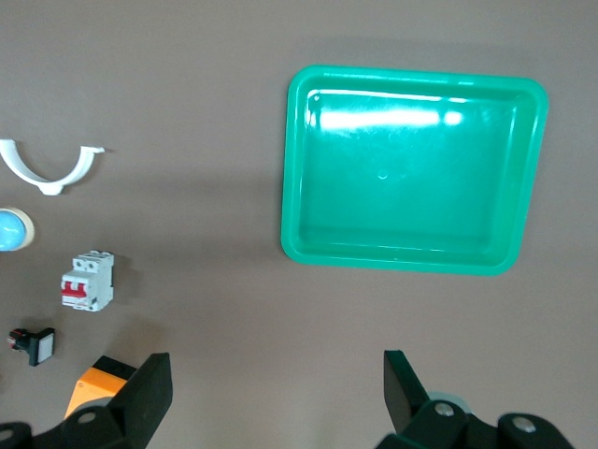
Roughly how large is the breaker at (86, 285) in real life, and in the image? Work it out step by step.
Real size ≈ 8.2 cm
Opposite edges: (86, 310), (87, 252)
Size in pixels = √((87 - 86)² + (310 - 252)²) = 58 px
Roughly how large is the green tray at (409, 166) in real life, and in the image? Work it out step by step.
Real size ≈ 33.4 cm
Opposite edges: (285, 162), (533, 178)
Size in pixels = √((533 - 285)² + (178 - 162)²) = 249 px
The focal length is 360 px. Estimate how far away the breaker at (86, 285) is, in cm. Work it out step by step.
Distance = focal length · real size / size in pixels = 360 · 8.2 / 58 = 50.9 cm
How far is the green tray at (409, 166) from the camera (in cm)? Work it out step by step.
Distance = focal length · real size / size in pixels = 360 · 33.4 / 249 = 48.3 cm
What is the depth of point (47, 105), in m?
0.500
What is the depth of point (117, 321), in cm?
56.9
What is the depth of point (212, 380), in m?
0.587
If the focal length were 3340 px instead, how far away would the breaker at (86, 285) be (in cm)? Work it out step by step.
Distance = focal length · real size / size in pixels = 3340 · 8.2 / 58 = 472.2 cm
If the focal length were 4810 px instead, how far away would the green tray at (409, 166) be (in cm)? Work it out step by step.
Distance = focal length · real size / size in pixels = 4810 · 33.4 / 249 = 645.2 cm
